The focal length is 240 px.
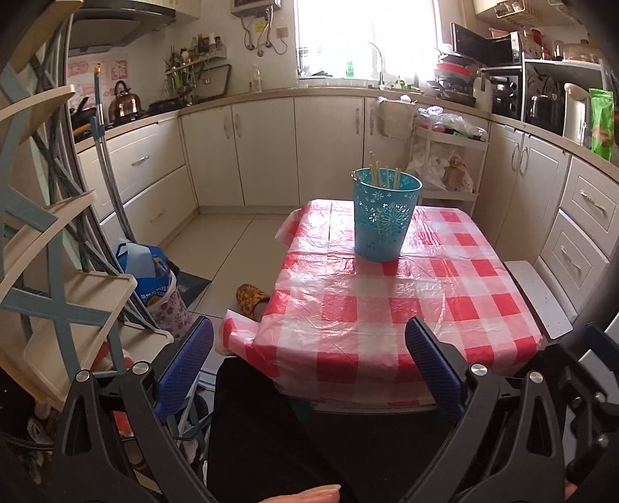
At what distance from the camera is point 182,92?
1342 millimetres

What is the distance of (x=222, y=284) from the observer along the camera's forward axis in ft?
3.45

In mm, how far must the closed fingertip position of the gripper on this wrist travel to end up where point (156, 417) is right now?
96

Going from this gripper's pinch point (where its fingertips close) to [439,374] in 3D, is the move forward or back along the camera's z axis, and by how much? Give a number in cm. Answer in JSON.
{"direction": "back", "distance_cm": 5.7}

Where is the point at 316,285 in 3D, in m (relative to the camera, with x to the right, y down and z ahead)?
(0.015, 0.059, 0.412)

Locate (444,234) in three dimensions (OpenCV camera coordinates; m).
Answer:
(0.350, -0.043, 0.538)

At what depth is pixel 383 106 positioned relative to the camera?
3.076 ft

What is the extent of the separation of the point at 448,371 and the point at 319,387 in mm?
292

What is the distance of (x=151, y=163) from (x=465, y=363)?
1.45m

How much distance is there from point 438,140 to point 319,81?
1.07 meters

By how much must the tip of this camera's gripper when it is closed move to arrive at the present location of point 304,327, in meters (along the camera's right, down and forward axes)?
(-0.005, 0.076, 0.208)

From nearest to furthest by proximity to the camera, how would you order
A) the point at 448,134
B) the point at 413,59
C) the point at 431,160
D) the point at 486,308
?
the point at 486,308 < the point at 448,134 < the point at 431,160 < the point at 413,59

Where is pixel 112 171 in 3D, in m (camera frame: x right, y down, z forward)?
(-0.644, -0.262, 0.552)

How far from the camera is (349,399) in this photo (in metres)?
0.32

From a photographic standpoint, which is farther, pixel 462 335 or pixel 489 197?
pixel 489 197

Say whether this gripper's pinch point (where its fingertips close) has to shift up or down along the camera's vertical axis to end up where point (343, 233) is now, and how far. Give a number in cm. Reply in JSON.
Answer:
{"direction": "up", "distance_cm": 7.8}

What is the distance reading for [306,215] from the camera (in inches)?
24.76

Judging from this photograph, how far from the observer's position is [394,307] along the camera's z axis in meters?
0.37

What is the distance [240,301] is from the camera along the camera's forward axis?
3.022 ft

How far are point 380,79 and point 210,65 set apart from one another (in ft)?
4.27

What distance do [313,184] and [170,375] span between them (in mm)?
1382

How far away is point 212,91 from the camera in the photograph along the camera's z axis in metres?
1.39

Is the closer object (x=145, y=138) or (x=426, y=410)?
(x=426, y=410)

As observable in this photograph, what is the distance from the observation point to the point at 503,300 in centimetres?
34.0

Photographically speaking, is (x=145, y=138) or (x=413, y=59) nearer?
(x=145, y=138)

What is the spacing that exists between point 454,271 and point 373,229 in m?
0.20

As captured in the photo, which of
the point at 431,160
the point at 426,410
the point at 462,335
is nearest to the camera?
the point at 462,335
